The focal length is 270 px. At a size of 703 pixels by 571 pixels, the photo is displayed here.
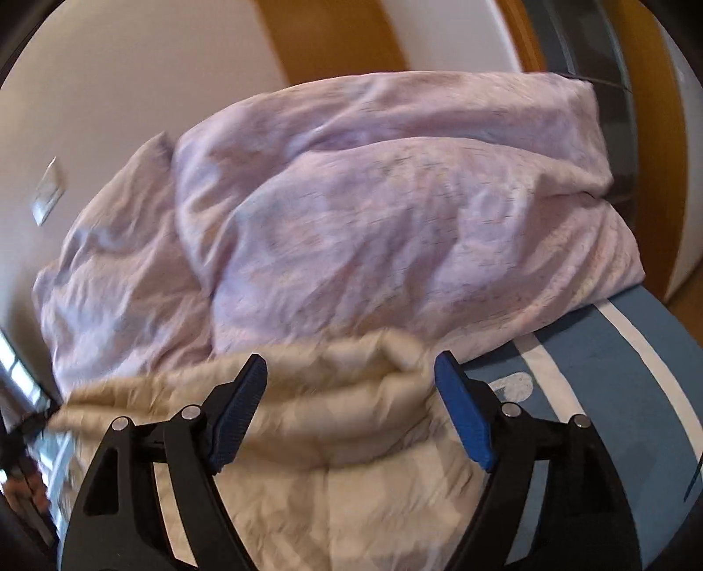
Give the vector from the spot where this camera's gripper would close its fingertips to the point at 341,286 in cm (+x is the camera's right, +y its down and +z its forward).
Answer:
(-0.9, -3.5, 10.2)

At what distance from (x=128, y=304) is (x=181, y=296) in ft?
0.280

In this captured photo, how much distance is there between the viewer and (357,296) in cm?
23.4

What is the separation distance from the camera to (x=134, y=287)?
0.899 feet

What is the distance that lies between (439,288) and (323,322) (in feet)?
0.360

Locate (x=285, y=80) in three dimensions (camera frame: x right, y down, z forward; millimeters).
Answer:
(-82, -260, 266)

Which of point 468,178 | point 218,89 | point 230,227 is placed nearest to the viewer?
point 468,178

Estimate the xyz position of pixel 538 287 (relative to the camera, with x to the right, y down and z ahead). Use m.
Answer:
(0.178, 0.003, 0.211)

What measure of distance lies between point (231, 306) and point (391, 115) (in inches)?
10.12

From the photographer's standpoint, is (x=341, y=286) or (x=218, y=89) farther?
(x=218, y=89)

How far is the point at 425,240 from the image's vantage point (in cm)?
20.5

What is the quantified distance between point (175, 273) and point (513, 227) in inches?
14.92

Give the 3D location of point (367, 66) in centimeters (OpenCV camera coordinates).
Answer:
(2.2, -27.7, 26.2)

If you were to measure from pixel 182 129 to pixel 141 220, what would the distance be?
14.4 centimetres

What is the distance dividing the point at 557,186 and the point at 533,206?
0.166 ft

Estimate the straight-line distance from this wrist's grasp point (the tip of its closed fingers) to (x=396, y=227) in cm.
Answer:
11.4

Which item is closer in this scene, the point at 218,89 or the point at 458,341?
the point at 458,341

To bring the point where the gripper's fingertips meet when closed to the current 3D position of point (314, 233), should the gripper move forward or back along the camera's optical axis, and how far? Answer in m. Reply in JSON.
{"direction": "forward", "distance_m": 0.088}

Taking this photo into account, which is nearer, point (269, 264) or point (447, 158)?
point (447, 158)

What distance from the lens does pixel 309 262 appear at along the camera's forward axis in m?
0.228

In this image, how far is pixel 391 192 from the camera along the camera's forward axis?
196 millimetres

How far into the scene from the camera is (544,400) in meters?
0.182

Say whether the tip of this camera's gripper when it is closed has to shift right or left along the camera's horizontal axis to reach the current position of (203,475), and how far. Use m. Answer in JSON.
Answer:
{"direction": "left", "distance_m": 0.036}

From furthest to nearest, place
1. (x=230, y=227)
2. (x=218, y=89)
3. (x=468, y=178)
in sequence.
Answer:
(x=218, y=89), (x=230, y=227), (x=468, y=178)

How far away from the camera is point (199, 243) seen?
24.2 centimetres

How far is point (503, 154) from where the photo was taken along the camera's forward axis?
7.05 inches

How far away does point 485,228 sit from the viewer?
0.190 m
